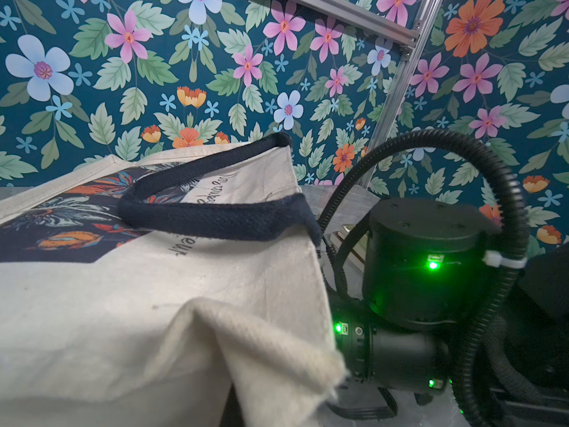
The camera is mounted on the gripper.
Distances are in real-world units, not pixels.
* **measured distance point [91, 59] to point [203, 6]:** 22.0 cm.
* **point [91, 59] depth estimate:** 43.8 cm.
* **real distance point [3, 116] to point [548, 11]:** 101.8 cm.
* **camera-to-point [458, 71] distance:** 71.1 cm.
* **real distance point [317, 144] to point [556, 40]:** 49.4 cm.
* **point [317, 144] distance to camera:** 77.9 cm.
